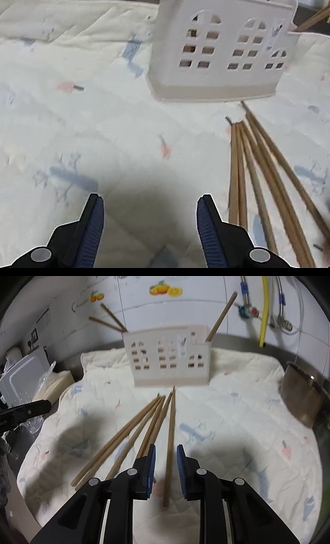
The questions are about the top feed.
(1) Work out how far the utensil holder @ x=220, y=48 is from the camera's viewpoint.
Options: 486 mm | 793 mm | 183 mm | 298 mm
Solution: 298 mm
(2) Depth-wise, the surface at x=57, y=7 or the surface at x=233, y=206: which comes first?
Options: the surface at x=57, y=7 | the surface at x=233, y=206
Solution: the surface at x=233, y=206
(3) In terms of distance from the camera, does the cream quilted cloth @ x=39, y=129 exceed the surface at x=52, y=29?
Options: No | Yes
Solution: No
